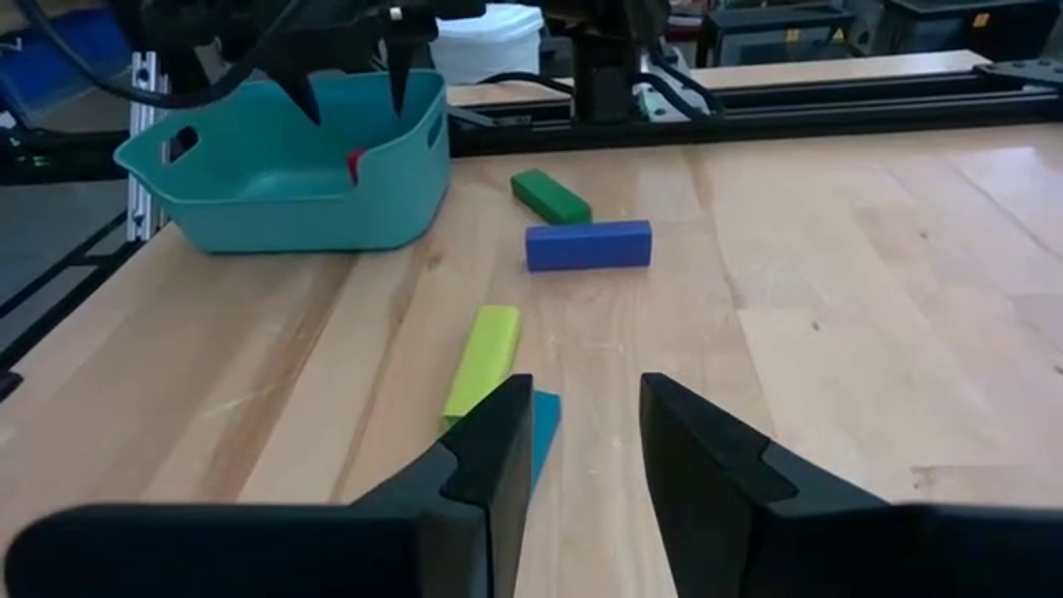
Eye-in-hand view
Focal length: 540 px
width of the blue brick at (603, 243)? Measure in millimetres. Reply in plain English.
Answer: I'd estimate 26mm.
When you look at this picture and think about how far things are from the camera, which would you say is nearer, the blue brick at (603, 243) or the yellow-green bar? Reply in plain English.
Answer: The yellow-green bar is closer.
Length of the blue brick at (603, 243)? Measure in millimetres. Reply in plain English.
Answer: 75mm, roughly.
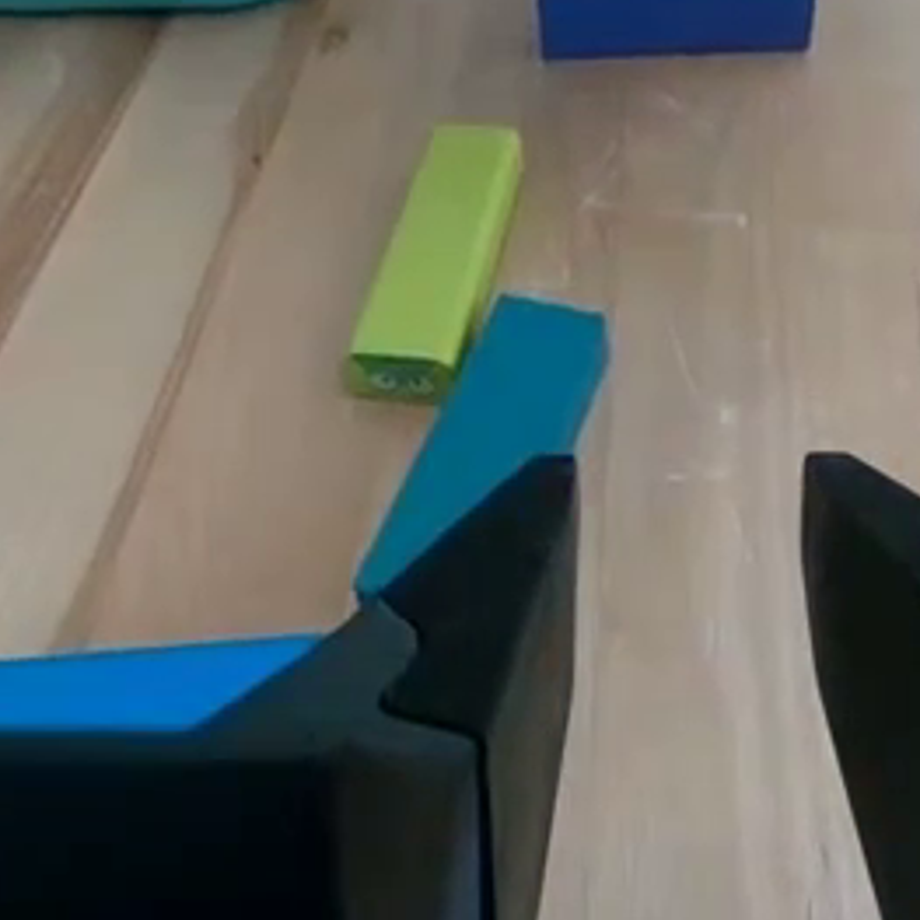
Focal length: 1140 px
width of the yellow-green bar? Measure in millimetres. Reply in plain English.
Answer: I'd estimate 26mm.
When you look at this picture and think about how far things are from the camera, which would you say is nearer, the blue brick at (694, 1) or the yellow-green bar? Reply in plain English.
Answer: The yellow-green bar is closer.
